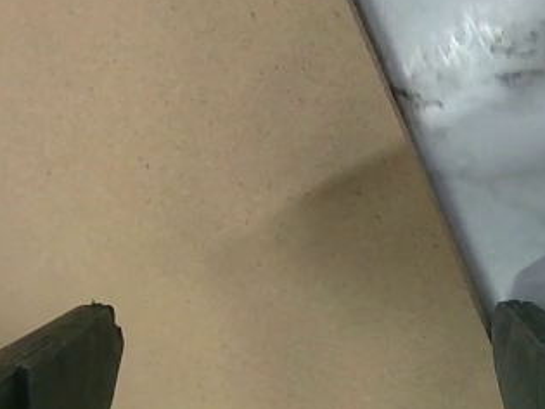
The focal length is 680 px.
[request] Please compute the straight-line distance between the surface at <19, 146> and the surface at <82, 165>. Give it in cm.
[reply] ~2.9 cm
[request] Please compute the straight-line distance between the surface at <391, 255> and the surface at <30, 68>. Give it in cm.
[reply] ~12.5 cm
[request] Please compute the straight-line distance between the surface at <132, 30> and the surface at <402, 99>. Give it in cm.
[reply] ~7.6 cm
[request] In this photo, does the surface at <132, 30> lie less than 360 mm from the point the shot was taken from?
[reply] yes
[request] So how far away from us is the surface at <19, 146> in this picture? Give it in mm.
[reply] ~228 mm
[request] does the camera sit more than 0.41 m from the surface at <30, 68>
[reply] no
